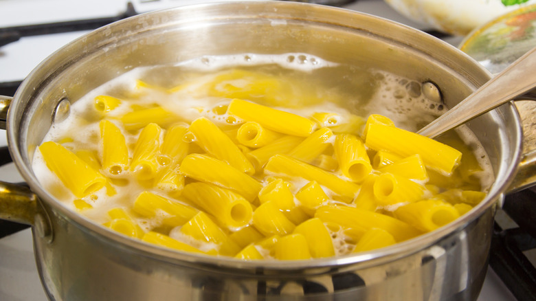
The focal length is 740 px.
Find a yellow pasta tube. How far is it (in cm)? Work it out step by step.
Location: (365, 220)
Endpoints: (316, 211), (420, 233)
Apparent size = √((420 − 316)² + (233 − 211)²) = 106 px
Actual size ≈ 4.2 cm
Distance from the camera = focal length × actual size ÷ apparent size = 740 × 4.2 ÷ 106 = 29.3 cm
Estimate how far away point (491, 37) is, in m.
0.425
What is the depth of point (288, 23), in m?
0.380
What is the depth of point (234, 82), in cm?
39.2
